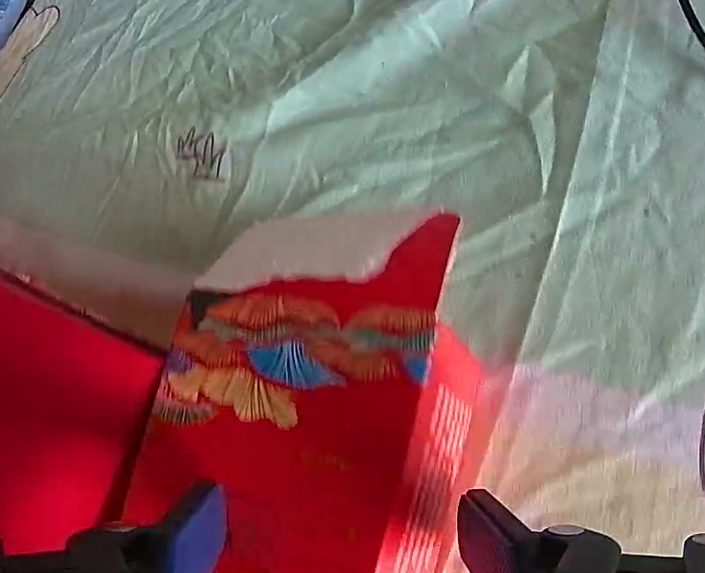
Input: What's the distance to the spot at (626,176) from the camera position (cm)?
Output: About 18.8 cm.
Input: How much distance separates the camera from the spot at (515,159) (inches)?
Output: 8.1 in from the camera.
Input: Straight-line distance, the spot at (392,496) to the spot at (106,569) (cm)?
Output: Estimated: 7.4 cm.
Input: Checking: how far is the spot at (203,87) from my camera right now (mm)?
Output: Its depth is about 289 mm.
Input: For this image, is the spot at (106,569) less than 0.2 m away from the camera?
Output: yes
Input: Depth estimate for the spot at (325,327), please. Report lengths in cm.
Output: About 15.6 cm from the camera.
